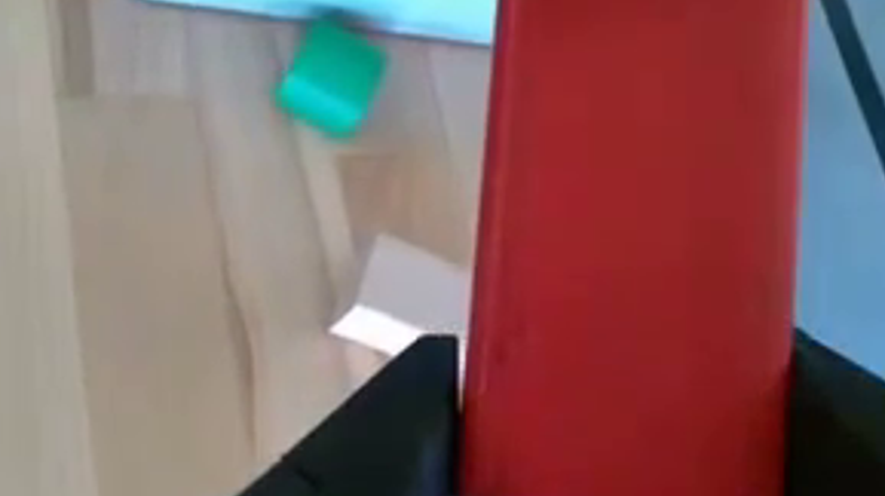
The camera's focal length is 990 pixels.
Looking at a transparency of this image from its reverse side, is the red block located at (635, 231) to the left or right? Left.
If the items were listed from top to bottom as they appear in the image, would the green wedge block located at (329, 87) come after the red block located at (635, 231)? No.
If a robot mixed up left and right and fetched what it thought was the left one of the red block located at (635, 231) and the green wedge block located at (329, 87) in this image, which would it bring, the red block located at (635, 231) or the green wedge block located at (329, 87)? The red block.
